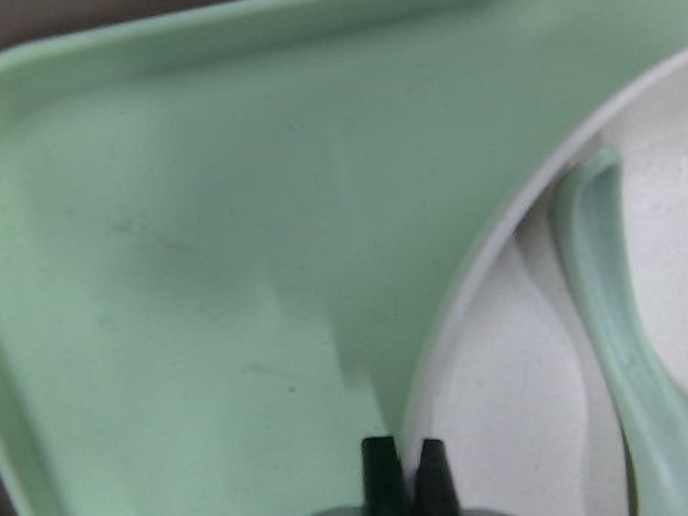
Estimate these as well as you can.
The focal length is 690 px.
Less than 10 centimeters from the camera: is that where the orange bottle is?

No orange bottle in view, so I can't say.

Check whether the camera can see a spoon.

yes

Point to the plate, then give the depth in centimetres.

[509, 396], 18.6 centimeters

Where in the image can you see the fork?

I can't tell, because I don't see any fork.

